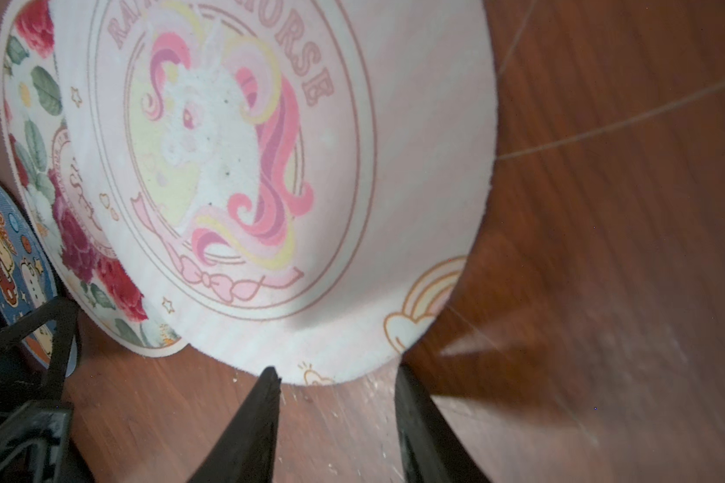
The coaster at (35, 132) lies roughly 20.0 centimetres from the fingertips.
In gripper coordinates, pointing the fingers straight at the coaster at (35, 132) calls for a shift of 16.6 centimetres left and 5.6 centimetres up.
